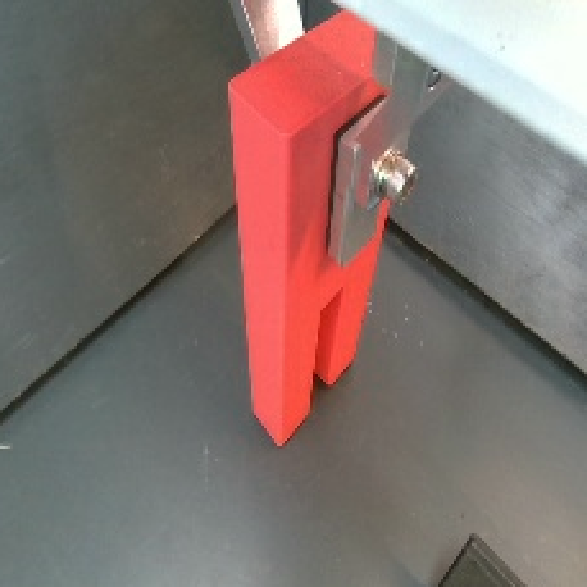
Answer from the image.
Question: Next, the distance between the spot at pixel x=447, y=437 and the spot at pixel x=211, y=16.
A: 112 millimetres B: 169 millimetres C: 74 millimetres D: 257 millimetres
Answer: D

Question: Next, the distance between the spot at pixel x=34, y=162 and the spot at pixel x=331, y=334.
A: 329 millimetres B: 607 millimetres C: 179 millimetres D: 97 millimetres
Answer: C

Question: Next, the distance between the spot at pixel x=224, y=562 and the spot at pixel x=439, y=170.
A: 225 millimetres B: 107 millimetres
Answer: A

Question: At what distance from the camera does the spot at pixel x=211, y=16 appear?
A: 441 millimetres B: 175 millimetres C: 701 millimetres D: 278 millimetres
Answer: D

Question: What distance is the spot at pixel x=447, y=437 from the camera at?
A: 62 millimetres B: 147 millimetres C: 95 millimetres D: 228 millimetres
Answer: D

